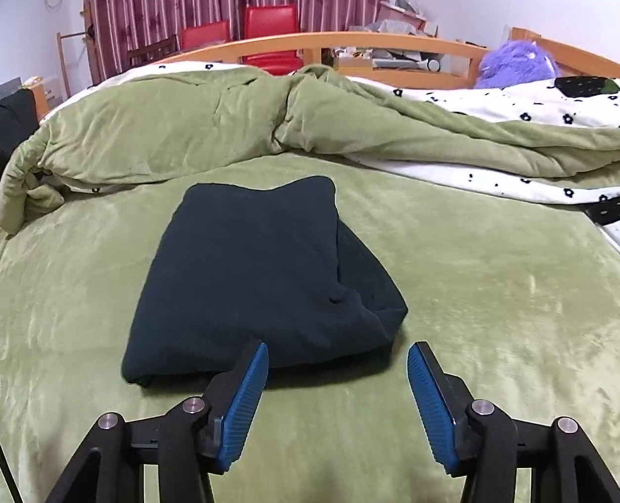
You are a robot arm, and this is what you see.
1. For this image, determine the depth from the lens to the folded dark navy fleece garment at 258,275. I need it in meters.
approximately 0.298 m
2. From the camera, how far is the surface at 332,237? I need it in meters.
approximately 0.345 m
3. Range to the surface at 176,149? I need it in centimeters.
approximately 62.5 cm
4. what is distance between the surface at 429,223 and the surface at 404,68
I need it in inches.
approximately 69.2 in
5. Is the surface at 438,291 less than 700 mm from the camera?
yes
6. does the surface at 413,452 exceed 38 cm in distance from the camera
no
